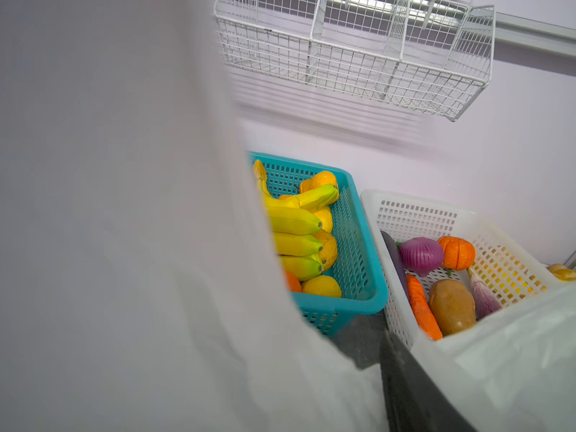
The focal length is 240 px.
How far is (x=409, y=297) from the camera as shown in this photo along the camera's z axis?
357 mm

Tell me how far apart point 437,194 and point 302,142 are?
1.025 feet

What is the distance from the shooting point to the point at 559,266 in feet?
1.568

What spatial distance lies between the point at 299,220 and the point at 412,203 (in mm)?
269

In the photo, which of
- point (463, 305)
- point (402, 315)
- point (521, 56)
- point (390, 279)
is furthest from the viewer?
point (521, 56)

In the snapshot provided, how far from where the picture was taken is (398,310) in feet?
0.804

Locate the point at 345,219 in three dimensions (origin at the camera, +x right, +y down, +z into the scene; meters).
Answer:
(0.105, 0.006, 0.425)

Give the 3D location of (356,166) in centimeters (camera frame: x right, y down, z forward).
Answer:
(15.0, -10.2, 50.9)

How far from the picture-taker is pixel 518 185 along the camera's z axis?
44.9 centimetres

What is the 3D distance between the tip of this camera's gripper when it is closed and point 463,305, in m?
0.329

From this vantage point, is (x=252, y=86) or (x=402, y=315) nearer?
(x=402, y=315)

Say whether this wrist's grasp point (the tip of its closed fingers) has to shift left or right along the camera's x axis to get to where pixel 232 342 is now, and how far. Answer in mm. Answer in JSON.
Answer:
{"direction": "left", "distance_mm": 60}

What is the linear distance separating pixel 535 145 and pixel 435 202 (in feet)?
0.685

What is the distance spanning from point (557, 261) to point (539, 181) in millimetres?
216

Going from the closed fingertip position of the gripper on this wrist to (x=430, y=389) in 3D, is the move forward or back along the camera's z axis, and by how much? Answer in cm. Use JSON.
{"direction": "back", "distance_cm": 3.2}

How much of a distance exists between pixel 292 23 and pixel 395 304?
1.443ft

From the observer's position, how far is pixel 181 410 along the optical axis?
197 millimetres

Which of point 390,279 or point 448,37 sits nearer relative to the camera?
point 390,279

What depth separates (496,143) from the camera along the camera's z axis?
0.425 metres

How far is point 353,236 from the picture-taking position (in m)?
0.368

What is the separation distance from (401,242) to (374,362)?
0.804 feet

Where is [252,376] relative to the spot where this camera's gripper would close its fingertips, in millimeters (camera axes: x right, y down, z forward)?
(-39, 83, 125)

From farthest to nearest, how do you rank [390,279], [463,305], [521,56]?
1. [521,56]
2. [463,305]
3. [390,279]

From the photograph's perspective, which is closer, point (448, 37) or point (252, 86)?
point (448, 37)

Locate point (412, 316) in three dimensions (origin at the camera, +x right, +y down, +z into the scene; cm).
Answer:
(12.6, 9.4, 23.3)

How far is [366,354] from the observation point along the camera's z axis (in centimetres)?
30.9

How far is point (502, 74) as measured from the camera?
0.373 meters
